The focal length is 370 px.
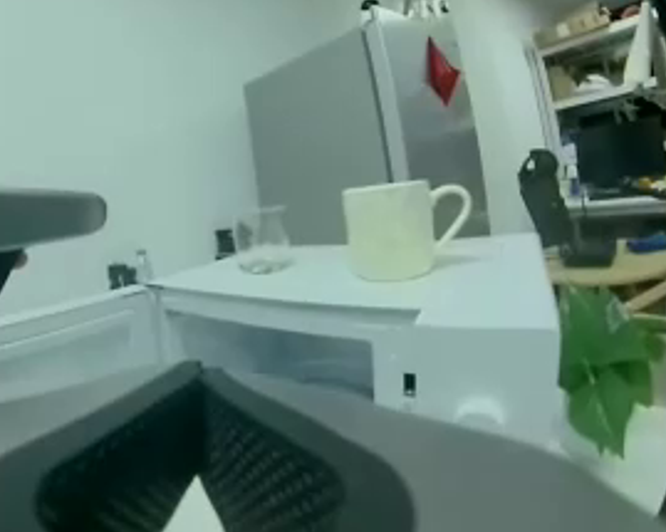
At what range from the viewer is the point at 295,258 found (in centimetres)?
54.8

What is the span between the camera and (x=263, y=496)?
90mm

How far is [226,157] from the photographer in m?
1.204

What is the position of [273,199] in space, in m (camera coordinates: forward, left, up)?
(1.179, 0.184, 0.210)

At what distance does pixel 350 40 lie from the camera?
0.837 m

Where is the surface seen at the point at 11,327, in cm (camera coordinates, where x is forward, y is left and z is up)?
(29.3, 31.5, -8.4)

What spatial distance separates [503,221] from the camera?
2.022 m

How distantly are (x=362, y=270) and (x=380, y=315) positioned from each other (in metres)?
0.078

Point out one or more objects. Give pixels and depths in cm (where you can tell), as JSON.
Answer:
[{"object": "cup", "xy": [402, 231], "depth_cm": 36.1}, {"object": "green plant", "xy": [607, 374]}]

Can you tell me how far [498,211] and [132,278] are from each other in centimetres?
177.3

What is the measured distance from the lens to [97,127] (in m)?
0.912

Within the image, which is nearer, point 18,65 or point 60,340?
point 60,340

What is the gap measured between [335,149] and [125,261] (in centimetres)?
70.7

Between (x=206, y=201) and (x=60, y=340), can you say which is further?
(x=206, y=201)

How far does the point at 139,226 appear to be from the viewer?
1039 millimetres

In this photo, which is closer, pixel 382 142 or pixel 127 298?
pixel 127 298

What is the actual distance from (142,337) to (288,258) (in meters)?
0.215

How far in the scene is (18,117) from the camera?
752mm
